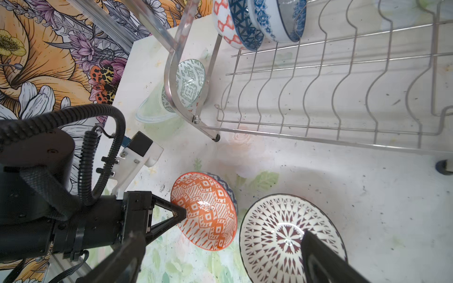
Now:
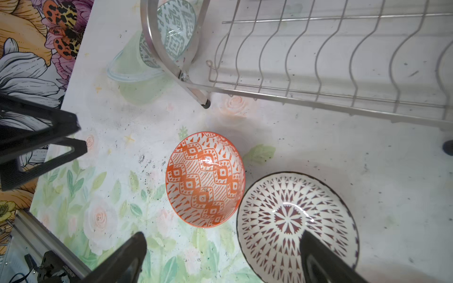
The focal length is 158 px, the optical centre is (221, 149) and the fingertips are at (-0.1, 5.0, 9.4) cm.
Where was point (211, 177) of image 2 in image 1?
[211, 197]
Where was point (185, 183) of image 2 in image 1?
[190, 206]
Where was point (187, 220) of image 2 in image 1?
[198, 244]
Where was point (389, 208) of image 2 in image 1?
[393, 228]
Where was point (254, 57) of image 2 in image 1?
[254, 96]
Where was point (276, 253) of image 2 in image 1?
[277, 271]
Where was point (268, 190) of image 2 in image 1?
[269, 210]
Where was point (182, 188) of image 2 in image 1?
[189, 212]
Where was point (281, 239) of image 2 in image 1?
[282, 258]
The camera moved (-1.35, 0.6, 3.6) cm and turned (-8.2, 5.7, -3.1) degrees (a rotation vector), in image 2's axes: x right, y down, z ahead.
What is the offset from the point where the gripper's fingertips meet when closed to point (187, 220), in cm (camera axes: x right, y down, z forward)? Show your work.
Match in image 1: (198, 244)
Lens distortion: small
Without the rotation = (198, 244) rotated by (8.2, -5.7, 3.1) degrees = (180, 215)
Disparity in x = 180 - 187 = -7 px, too small to triangulate
Depth ≈ 20.9 cm
Right of the camera ≈ -4.5 cm
Down from the camera ≈ 8.7 cm
From the fingertips = (right, down, depth) - fingertips = (-4.5, 8.7, 20.9) - (-0.1, 5.0, 9.4) = (-4.4, 3.7, 11.5) cm
Between the fingers? no
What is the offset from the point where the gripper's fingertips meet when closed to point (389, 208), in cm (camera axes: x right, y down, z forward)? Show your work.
Match in image 1: (393, 228)
Lens distortion: small
Without the rotation = (393, 228) rotated by (8.2, -5.7, 3.1) degrees = (350, 203)
Disparity in x = 350 - 389 = -39 px
Pixels from centre = 350 - 221 = 129 px
Depth = (focal length · move right - pixels from centre · move ahead) / disparity = (158 · (-1.35) - 129 · 3.6) / (-39) = (-213.3 - 464.4) / (-39) = -677.7 / (-39) = 17.4 cm
Right of the camera ≈ 18.5 cm
Down from the camera ≈ 5.9 cm
From the fingertips = (right, down, depth) - fingertips = (18.5, 5.9, 17.4) - (-0.1, 5.0, 9.4) = (18.6, 0.9, 8.0) cm
Between the fingers? no
